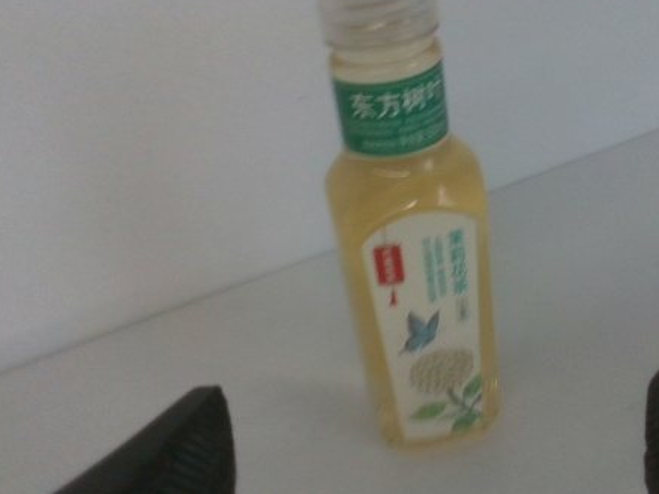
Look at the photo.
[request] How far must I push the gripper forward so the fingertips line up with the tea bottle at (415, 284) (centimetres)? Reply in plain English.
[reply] Along the tool axis, the tea bottle sits beyond the tool tip by 14cm.
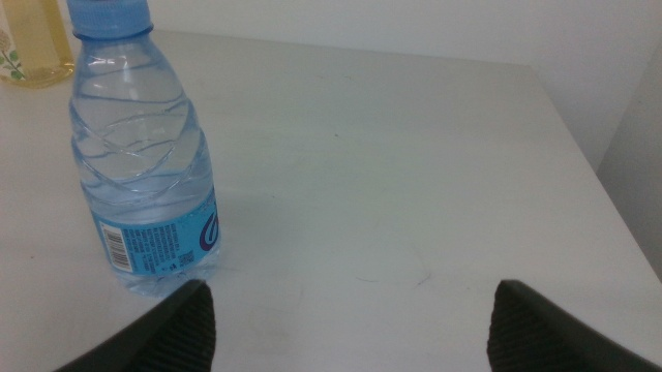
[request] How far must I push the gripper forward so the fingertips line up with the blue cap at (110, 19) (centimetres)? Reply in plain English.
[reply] Along the tool axis, the blue cap at (110, 19) sits beyond the tool tip by 10cm.
